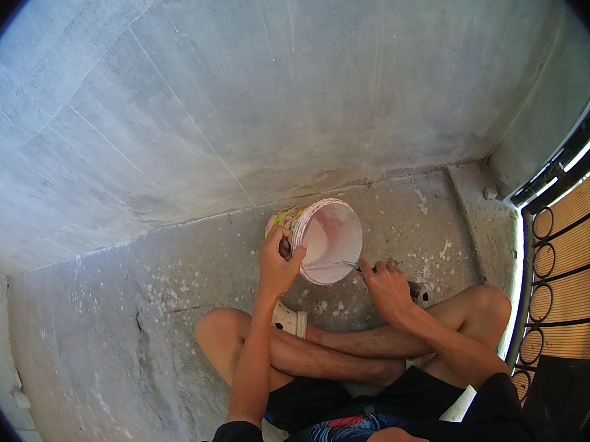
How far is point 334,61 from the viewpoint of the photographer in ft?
0.90

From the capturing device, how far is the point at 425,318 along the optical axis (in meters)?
0.32

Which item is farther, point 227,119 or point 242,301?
point 242,301

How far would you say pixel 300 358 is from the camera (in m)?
0.40

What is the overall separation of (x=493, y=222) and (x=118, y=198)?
3.562 ft

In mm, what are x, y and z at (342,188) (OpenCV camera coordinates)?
(133, -90, 629)

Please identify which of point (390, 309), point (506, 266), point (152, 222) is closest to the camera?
point (390, 309)

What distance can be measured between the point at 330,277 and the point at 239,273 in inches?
11.37

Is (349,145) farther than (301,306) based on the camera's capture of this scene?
No

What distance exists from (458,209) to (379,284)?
1.333 ft

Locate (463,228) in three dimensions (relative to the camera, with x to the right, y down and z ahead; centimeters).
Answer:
(49.4, 2.0, 53.6)

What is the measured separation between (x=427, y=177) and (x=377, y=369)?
0.55 meters

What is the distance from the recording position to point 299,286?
585 mm

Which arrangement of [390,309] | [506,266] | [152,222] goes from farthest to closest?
1. [152,222]
2. [506,266]
3. [390,309]

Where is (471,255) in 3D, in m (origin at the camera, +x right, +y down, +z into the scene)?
(0.511, 0.097, 0.507)

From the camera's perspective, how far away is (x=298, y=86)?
1.032 feet

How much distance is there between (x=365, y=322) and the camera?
1.724 feet

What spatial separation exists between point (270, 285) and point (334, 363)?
0.23 m

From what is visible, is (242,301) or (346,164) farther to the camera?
(242,301)

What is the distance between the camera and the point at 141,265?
27.29 inches

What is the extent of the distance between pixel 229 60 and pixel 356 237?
0.41 m

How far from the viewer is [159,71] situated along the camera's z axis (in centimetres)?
23.2

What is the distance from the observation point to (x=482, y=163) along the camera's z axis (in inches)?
21.55
